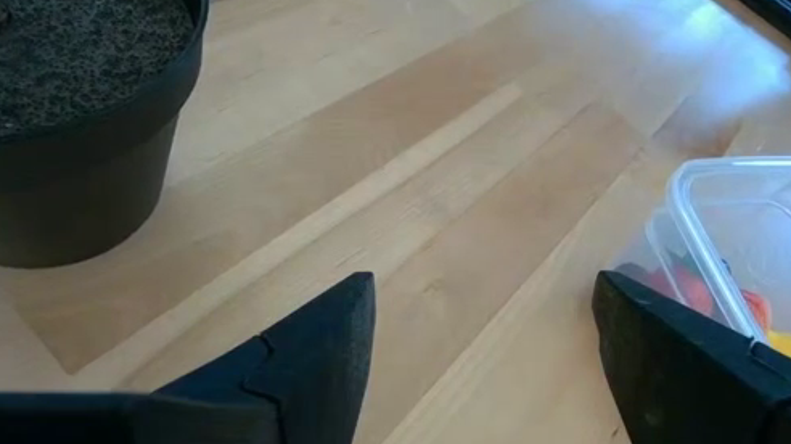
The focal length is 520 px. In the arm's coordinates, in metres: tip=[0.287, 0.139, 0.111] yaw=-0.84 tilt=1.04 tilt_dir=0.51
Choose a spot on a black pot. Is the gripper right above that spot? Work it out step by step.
Black pot: pixel (31, 200)
Where the gripper would land: (338, 437)
Offset right in the image ≈ -0.108 m
Offset up in the image ≈ 0.039 m
Image right, in the arm's axes = (cos(yaw), sin(yaw)) = (cos(-0.84), sin(-0.84)) = (0.667, -0.745)
Image up, in the arm's axes = (-sin(yaw), cos(yaw)) = (0.745, 0.667)
Move = offset right · image right + offset up · image up = -0.108 · (0.667, -0.745) + 0.039 · (0.745, 0.667) = (-0.043, 0.106) m
Goal = tip + move = (0.287, 0.139) + (-0.043, 0.106) = (0.244, 0.245) m
Distance to move = √((-0.043)² + 0.106²) = 0.114 m
Lined up (within 0.02 m)? 0.114 ≥ 0.02, so no
